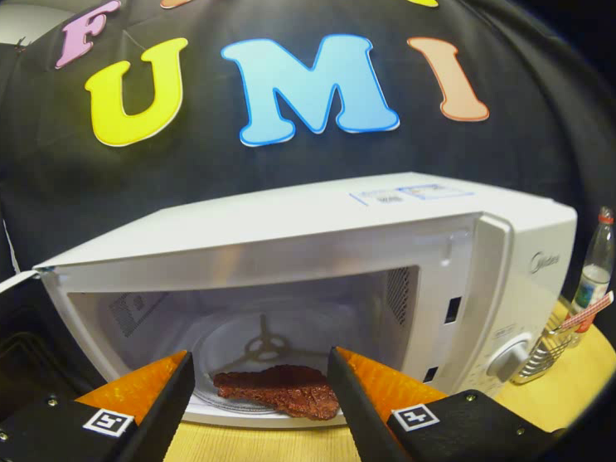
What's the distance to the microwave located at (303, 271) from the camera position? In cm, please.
Close to 11.6cm.
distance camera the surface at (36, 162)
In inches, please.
It's 17.7in away.
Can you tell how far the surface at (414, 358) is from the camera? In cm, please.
About 15.3cm.
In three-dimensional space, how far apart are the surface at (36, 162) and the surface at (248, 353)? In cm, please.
81.3cm
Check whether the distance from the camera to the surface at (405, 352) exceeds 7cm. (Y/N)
Y.
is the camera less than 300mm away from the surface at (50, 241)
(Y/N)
N.
